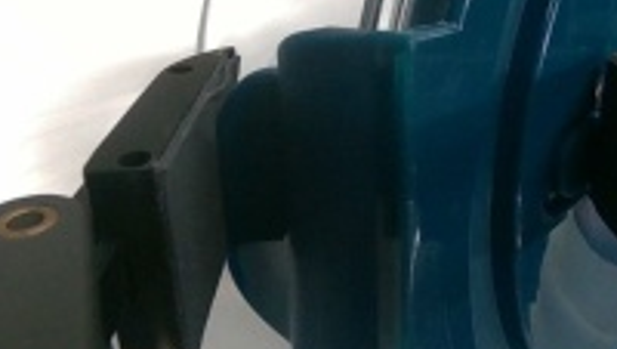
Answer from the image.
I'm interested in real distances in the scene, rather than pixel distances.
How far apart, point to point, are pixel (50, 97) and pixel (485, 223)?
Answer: about 12.1 in
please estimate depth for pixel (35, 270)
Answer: about 2.7 in
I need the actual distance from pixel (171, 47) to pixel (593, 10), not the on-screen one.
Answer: about 13.4 in
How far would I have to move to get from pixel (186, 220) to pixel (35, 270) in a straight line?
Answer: about 0.8 in
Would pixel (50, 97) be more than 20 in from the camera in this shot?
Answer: no
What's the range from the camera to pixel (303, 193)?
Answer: about 3.4 in
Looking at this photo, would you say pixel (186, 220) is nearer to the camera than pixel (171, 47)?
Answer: yes
